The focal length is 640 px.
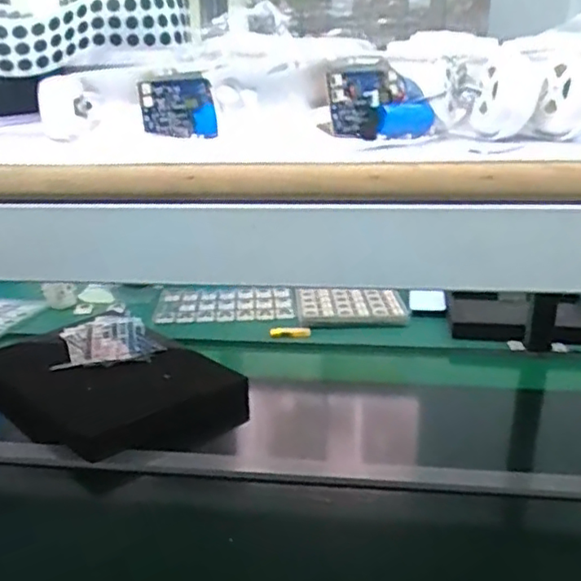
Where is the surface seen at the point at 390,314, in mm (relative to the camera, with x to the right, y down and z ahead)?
(221, 55, 1408)

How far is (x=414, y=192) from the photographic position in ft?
0.987

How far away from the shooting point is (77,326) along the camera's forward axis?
1.274 m

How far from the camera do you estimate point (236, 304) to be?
4.996 feet

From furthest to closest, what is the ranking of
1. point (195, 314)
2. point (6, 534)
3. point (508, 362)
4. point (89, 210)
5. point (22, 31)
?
point (195, 314), point (508, 362), point (6, 534), point (22, 31), point (89, 210)

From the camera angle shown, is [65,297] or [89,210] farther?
[65,297]

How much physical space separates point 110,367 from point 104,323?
6.91 inches

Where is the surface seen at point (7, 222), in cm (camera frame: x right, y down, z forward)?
(-14.5, -3.4, 32.6)

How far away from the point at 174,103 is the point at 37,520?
35.49 inches

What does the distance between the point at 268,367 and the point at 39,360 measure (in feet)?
1.510

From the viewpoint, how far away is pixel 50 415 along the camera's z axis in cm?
102.2

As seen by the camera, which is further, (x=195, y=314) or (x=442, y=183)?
(x=195, y=314)

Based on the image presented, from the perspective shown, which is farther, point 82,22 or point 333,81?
point 82,22

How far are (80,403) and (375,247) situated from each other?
2.660 feet

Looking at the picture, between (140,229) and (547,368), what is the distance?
44.03 inches

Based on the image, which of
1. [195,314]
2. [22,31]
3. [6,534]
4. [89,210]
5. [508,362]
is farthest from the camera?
[195,314]

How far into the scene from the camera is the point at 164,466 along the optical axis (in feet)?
2.926

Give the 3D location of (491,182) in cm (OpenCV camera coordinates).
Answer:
(8.9, -4.7, 28.8)

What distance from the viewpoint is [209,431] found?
1005 mm

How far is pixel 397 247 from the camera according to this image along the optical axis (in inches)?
13.45

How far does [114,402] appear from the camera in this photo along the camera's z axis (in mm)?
1028

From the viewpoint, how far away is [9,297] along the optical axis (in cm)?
149.2

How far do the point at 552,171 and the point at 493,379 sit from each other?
1.079 meters
